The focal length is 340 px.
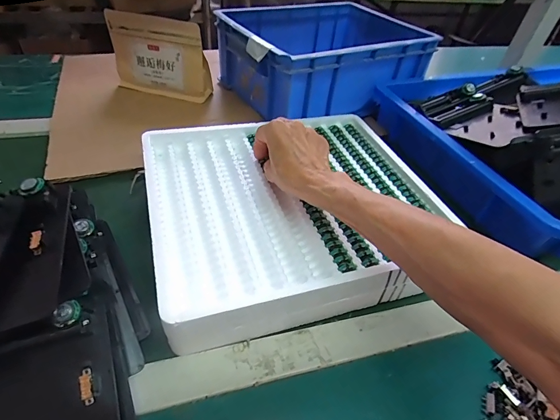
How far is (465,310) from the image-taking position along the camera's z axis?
0.767 feet

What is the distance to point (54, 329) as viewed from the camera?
0.790 ft

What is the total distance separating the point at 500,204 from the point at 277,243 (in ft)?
0.90

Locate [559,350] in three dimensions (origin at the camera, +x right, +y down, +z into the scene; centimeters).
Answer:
(15.4, 7.8, 18.9)

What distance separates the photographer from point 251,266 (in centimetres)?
31.7

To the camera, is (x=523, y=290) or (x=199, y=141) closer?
(x=523, y=290)

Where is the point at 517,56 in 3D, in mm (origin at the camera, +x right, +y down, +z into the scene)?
(513, -332, 751)

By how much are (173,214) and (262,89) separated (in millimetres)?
295

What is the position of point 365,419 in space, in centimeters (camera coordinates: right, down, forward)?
(7.3, 17.7, 28.7)

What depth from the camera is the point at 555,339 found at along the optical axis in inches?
7.48

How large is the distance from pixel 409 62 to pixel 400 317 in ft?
1.55

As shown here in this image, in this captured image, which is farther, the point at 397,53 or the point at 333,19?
the point at 333,19

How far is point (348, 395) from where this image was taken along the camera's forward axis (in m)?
0.29

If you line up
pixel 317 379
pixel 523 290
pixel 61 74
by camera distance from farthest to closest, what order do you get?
pixel 61 74 → pixel 317 379 → pixel 523 290

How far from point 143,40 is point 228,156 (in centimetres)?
31.4

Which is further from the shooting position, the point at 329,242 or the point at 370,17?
the point at 370,17

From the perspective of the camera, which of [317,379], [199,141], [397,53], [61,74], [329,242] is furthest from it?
[61,74]

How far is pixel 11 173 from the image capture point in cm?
46.8

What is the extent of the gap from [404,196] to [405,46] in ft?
1.02

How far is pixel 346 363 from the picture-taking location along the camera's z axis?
12.02 inches

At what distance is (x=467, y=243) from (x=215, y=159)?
0.30 metres

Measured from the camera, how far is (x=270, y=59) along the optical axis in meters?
0.51

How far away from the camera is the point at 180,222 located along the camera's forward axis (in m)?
0.36
